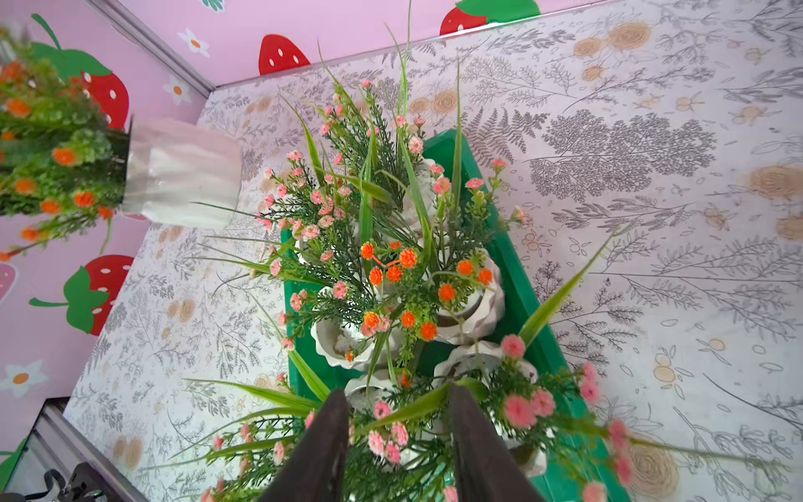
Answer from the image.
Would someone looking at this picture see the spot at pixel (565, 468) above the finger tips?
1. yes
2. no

2.

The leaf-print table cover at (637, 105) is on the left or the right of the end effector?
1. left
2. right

2.

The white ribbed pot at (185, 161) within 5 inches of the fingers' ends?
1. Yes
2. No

2.

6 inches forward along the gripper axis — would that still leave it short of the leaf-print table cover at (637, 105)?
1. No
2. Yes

2.

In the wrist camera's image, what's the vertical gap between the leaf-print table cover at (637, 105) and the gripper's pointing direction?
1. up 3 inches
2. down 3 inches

1.

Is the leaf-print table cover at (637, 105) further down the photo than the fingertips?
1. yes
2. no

2.

